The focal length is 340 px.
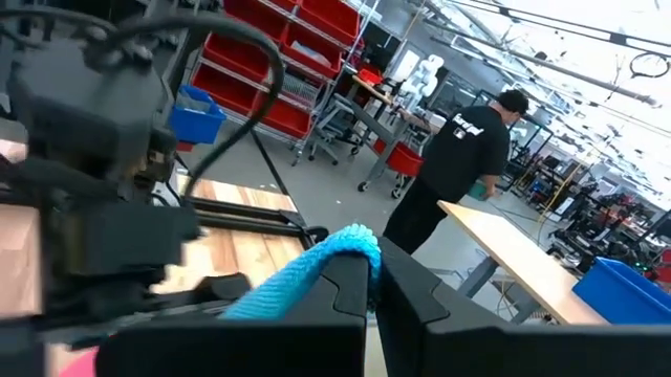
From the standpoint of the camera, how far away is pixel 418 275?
0.248ft

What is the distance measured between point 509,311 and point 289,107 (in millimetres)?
2682

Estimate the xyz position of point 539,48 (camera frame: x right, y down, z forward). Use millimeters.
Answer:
(2902, -2032, 4806)

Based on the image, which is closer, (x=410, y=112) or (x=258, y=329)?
(x=258, y=329)

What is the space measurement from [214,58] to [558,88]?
4415 millimetres

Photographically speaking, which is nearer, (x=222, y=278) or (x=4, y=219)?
(x=222, y=278)

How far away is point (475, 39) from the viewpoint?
5.154m

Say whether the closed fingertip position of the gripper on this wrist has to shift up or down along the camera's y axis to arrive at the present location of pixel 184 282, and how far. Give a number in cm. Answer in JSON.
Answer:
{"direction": "down", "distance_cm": 13.3}

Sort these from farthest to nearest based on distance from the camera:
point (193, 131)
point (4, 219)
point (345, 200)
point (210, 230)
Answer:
1. point (345, 200)
2. point (193, 131)
3. point (210, 230)
4. point (4, 219)

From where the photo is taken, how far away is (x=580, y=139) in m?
4.453

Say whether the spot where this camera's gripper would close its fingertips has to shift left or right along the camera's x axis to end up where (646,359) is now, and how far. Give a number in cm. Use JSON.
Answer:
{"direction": "right", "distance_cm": 2.2}

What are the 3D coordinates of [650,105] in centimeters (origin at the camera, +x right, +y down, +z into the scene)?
(351.6, -95.4, 375.8)

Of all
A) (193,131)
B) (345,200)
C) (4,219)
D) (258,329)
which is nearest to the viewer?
(258,329)

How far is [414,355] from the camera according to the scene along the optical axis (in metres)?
0.064

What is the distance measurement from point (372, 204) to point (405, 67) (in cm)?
241.6

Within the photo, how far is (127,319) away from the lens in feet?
0.647

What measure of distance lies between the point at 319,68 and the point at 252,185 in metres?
1.380

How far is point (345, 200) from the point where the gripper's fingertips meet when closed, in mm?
3132

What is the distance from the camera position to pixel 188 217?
0.188 m

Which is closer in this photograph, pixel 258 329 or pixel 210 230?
pixel 258 329

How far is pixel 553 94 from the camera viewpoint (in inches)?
183.63

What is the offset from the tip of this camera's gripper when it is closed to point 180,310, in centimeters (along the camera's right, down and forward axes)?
(-11.3, 6.1, 11.2)

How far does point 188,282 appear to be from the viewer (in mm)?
558

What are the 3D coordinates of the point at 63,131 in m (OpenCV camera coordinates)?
(-0.141, -0.030, 0.172)

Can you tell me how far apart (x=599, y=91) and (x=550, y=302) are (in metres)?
4.134

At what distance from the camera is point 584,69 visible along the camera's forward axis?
4.288m

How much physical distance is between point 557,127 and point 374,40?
9.177 feet
